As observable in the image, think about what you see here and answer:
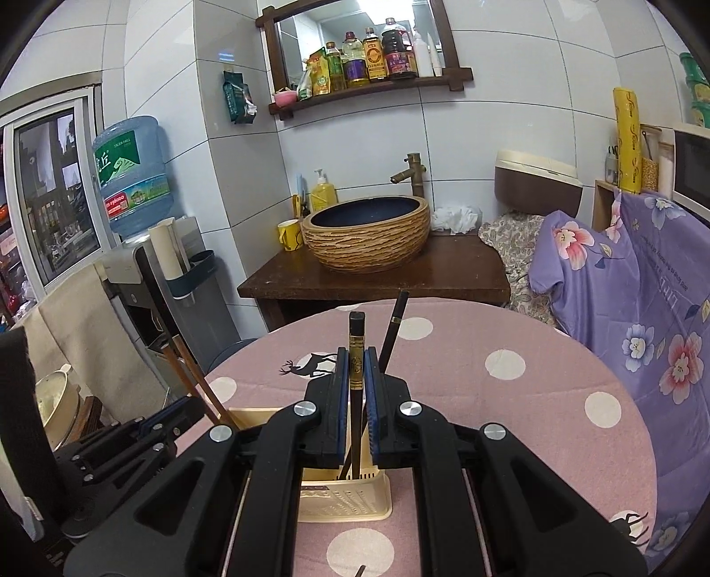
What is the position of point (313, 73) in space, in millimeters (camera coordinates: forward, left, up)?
(746, 151, 760)

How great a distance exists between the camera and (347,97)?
84.3cm

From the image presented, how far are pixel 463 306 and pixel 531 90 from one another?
2.752 ft

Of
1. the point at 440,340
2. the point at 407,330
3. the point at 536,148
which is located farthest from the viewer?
the point at 536,148

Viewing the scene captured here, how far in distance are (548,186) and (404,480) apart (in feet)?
2.566

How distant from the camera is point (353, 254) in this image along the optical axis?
68.4 cm

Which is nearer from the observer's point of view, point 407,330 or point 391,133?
point 407,330

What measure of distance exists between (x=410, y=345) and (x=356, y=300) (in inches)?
10.50

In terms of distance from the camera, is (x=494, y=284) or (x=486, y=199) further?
(x=486, y=199)

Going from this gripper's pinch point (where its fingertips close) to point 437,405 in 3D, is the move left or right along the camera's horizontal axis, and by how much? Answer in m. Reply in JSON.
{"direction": "right", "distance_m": 0.113}

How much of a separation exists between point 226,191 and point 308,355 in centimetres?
60.1

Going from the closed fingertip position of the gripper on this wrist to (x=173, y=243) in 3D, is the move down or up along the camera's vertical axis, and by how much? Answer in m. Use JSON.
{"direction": "up", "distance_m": 0.157}

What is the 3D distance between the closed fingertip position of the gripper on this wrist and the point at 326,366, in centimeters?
34.9

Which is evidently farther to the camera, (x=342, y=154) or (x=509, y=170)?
(x=342, y=154)

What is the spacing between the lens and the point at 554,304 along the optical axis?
50.0cm

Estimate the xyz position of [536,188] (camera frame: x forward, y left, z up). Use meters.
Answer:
(0.615, -0.511, 0.276)

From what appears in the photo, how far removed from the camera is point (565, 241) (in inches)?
19.17

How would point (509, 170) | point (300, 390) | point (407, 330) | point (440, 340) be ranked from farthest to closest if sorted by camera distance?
point (509, 170) > point (407, 330) > point (440, 340) > point (300, 390)

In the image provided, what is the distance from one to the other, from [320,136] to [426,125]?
407mm

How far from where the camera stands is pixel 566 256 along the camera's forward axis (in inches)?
18.73

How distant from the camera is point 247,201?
86.0 cm

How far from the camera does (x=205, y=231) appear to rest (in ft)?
2.721

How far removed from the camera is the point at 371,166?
0.962 m

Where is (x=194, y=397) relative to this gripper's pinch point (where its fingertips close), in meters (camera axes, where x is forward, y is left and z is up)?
(0.027, 0.115, -0.042)

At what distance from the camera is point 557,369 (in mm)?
335

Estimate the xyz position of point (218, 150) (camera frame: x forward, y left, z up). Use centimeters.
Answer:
(70.2, 43.2, 42.7)

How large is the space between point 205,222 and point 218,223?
0.217ft
